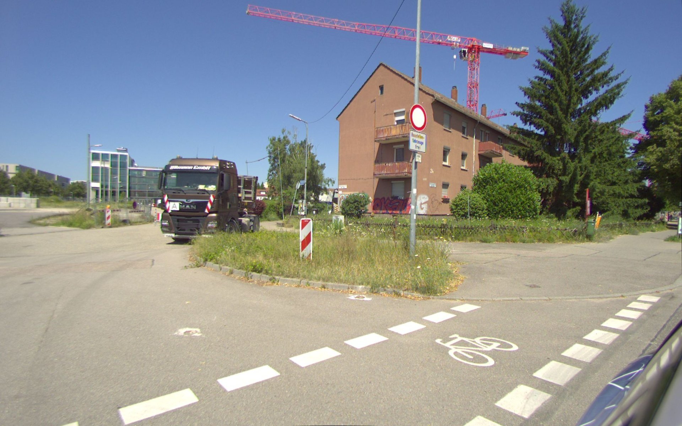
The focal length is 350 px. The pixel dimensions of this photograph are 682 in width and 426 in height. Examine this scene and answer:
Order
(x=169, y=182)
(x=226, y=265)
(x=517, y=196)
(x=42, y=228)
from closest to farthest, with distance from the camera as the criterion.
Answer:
(x=226, y=265), (x=169, y=182), (x=42, y=228), (x=517, y=196)

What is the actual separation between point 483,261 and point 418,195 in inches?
695

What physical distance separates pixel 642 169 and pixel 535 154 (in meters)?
24.1

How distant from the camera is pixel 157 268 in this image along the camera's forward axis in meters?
8.62

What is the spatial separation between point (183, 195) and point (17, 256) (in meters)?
5.05

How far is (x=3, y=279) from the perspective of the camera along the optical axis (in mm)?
7205

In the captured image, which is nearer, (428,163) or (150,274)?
(150,274)

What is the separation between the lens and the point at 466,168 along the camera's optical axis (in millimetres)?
30973

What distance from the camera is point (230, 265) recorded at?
7687 mm

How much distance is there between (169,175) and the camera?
15011 mm

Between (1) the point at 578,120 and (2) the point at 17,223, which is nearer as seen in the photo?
(2) the point at 17,223

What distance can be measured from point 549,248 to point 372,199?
17.7 meters

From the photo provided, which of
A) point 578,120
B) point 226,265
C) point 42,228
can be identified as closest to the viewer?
point 226,265

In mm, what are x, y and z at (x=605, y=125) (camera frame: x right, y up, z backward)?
(21244, 6352, -27799)

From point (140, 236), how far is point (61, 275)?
32.7 feet

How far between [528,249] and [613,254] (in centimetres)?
227

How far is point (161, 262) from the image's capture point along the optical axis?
31.0 feet

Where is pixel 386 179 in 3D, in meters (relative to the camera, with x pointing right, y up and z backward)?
(4.00, 2.29, -28.40)

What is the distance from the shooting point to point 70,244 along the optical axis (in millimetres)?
13441

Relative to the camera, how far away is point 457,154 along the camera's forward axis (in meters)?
29.6

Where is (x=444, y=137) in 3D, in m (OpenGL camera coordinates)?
(8.50, 5.46, -27.83)

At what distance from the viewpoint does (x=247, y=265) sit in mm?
7277

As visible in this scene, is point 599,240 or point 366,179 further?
point 366,179
